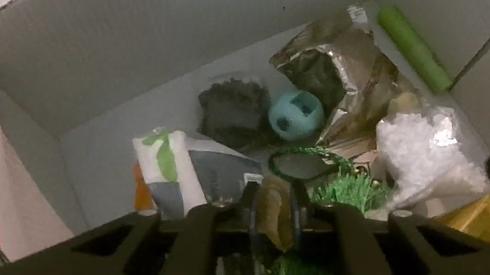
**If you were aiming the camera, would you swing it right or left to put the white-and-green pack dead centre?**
Left

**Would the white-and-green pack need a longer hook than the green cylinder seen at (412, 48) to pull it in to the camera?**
No

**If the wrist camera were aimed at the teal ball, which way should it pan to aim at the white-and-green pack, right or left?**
Left

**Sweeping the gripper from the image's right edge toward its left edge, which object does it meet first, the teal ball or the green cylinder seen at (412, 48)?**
The green cylinder

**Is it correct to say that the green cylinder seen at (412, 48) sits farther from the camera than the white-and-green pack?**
Yes

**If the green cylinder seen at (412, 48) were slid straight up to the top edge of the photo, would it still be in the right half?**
Yes

